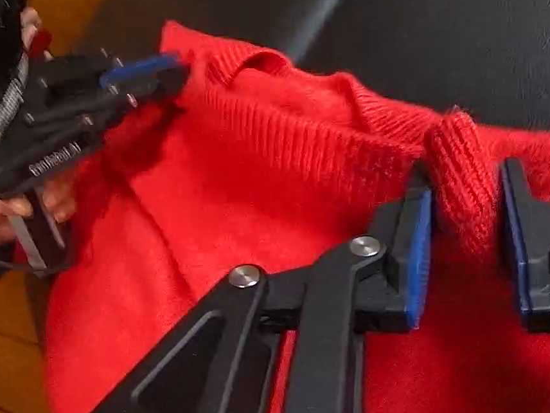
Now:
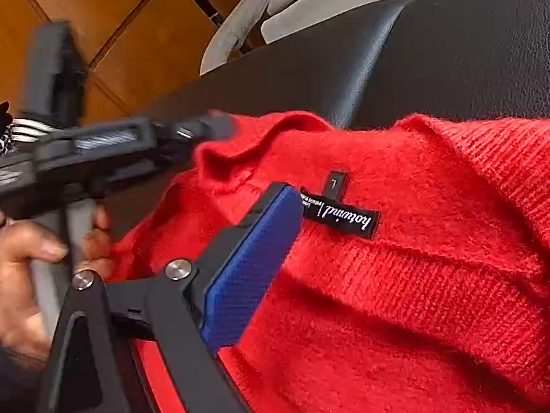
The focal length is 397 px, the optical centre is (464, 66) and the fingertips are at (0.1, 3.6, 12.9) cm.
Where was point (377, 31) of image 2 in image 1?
out of view
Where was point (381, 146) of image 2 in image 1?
[312, 97]
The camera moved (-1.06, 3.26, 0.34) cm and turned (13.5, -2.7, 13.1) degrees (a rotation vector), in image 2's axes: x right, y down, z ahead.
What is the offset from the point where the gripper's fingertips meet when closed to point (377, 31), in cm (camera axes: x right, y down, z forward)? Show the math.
Same point in image 1: out of view, so can't triangulate
Depth ≈ 29.8 cm
Right of the camera ≈ -6.7 cm
Down from the camera ≈ -2.7 cm
From the fingertips = (right, down, depth) - fingertips = (-6.7, -2.7, 29.8) - (0.1, 3.6, 12.9) = (-6.8, -6.3, 16.9) cm
Is that point where the fingertips would close? no
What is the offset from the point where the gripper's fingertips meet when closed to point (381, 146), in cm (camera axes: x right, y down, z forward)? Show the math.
Same point in image 1: (312, 97)
Lens distortion: small
Corrected for the turn = (312, 97) rotated by (-13.5, 2.7, -13.1) degrees = (347, 226)
Shift in y = 226 - 146 = 80 px
Pixels from centre = 226 - 66 = 160 px
Depth = (focal length * move down - pixels from centre * move ahead) / shift = (397 * 3.26 - 160 * 0.34) / 80 = (1294.22 - 54.4) / 80 = 1239.82 / 80 = 15.5 cm
Right of the camera = (x - centre x) * depth / focal length = (381 - 464) * 15.5 / 397 = -3.2 cm
Down from the camera = (y - centre y) * depth / focal length = (146 - 66) * 15.5 / 397 = 3.1 cm
From the fingertips = (right, down, depth) - fingertips = (-3.2, 3.1, 15.5) - (0.1, 3.6, 12.9) = (-3.3, -0.5, 2.6) cm
Is that point where the fingertips would close? no
